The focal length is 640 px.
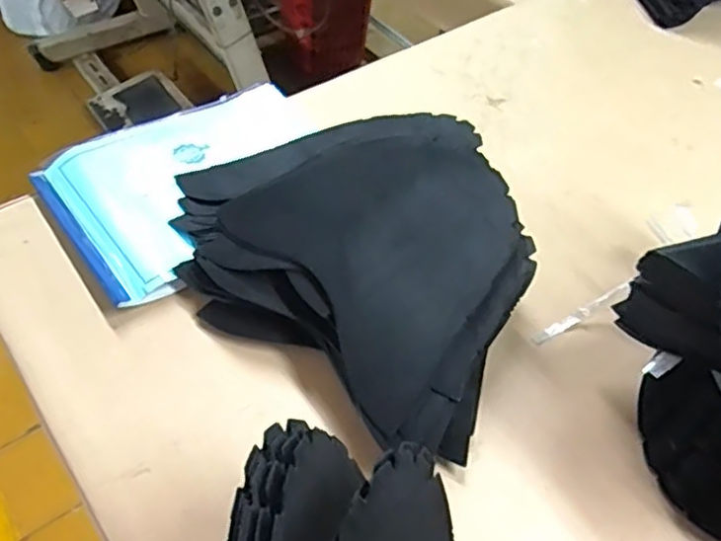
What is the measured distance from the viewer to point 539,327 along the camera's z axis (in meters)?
0.60

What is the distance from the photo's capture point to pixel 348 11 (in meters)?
1.84

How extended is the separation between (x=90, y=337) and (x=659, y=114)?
2.297ft

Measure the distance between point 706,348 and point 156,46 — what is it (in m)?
1.89

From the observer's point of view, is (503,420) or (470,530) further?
(503,420)

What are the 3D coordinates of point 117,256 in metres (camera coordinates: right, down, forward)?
(-0.227, -0.013, 0.599)

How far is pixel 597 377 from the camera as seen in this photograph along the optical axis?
0.57 meters

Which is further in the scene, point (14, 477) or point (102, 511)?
point (14, 477)

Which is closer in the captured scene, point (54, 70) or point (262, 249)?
point (262, 249)

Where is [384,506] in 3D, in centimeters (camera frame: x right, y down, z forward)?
(1.2, 12.0, 32.6)

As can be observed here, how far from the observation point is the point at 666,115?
79.8 cm

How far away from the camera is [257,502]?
320 mm

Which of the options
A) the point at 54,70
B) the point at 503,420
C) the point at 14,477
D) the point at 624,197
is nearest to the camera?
the point at 503,420

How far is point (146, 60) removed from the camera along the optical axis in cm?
196.5

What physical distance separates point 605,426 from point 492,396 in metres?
0.10

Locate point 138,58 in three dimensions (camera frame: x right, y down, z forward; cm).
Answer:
(-68.4, -65.3, 198.6)

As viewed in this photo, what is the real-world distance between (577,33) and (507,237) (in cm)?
48.7

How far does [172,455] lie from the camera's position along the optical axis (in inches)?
19.94

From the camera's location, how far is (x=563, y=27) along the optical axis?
2.958 ft

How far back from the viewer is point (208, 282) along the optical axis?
0.59 metres

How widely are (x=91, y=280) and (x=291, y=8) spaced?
140.9cm

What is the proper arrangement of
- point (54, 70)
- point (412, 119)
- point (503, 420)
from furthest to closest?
1. point (54, 70)
2. point (412, 119)
3. point (503, 420)

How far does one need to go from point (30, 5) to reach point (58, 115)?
0.36 m
